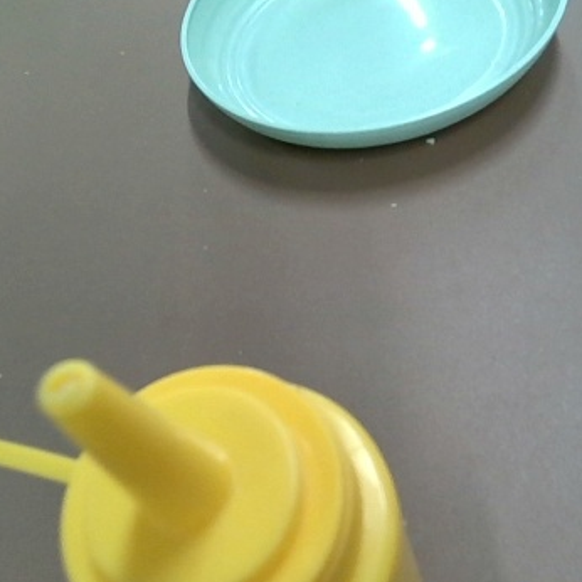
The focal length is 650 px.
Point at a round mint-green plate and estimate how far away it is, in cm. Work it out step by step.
Pixel: (318, 52)
Edges: (184, 54), (539, 54)
Span in the image = 539 - 184 = 355 px
Actual span ≈ 17.8 cm
Distance from the camera = focal length * actual span / span in the image = 650 * 17.8 / 355 = 32.6 cm
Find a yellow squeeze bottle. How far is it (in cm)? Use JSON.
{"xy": [239, 557], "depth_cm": 7.8}
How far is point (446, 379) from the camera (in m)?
0.25
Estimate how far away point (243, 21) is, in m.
0.36
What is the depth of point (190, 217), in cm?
31.3
